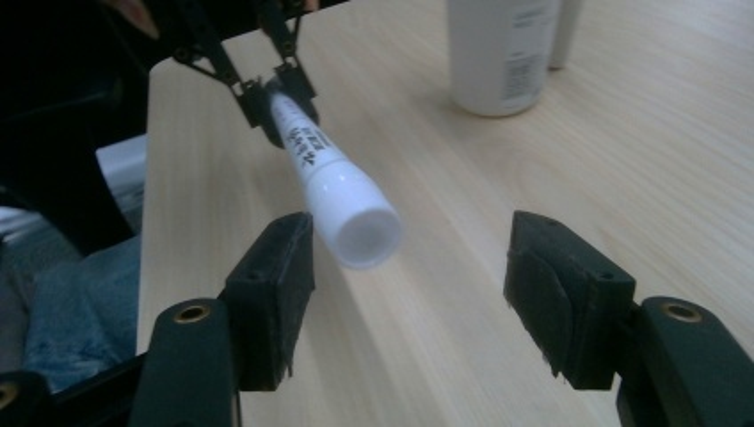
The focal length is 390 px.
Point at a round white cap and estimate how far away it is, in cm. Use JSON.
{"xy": [356, 221], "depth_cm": 12.5}
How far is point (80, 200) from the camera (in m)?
0.445
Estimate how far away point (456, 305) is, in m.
0.197
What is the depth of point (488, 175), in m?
0.254
